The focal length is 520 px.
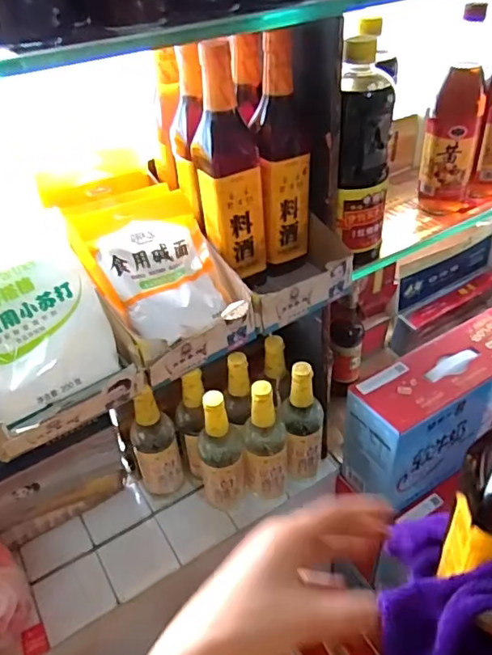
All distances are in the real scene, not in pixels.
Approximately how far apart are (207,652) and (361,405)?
52.1cm

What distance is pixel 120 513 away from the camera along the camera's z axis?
84.8cm

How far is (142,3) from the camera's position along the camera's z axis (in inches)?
15.16

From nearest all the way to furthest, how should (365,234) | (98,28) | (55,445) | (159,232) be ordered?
(98,28), (159,232), (365,234), (55,445)

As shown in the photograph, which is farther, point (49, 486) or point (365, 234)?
point (49, 486)

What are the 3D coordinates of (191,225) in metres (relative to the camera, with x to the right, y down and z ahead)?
(-0.059, -0.111, 0.567)

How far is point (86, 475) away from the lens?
0.81m

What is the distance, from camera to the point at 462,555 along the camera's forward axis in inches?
11.01

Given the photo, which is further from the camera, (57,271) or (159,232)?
(159,232)

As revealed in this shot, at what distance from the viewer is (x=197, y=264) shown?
1.845 ft

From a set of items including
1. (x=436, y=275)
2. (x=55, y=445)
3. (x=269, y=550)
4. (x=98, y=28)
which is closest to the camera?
(x=269, y=550)

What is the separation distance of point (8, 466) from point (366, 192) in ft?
1.94

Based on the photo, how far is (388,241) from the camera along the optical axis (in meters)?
0.77

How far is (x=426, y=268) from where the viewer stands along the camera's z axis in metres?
1.06

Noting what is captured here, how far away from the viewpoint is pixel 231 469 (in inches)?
30.61

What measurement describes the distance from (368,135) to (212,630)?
0.49 m

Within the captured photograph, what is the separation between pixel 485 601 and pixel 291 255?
0.44 m

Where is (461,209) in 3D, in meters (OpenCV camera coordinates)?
(0.310, -0.170, 0.752)

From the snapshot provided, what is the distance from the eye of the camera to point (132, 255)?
52.7 centimetres

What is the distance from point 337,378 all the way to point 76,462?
0.47 metres

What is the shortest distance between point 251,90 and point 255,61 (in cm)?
2.8

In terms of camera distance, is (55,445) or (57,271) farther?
(55,445)

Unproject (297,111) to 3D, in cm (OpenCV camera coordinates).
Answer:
(5.4, -22.9, 55.3)
